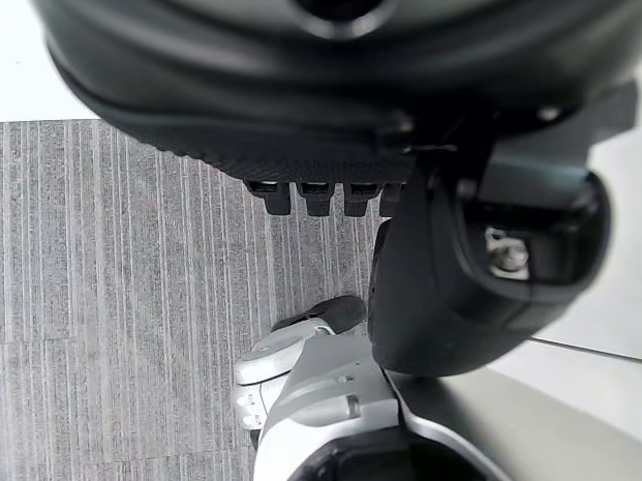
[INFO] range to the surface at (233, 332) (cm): 59.8
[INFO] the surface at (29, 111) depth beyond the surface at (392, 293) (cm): 51.3
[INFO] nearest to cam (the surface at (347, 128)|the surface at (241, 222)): surface at (347, 128)
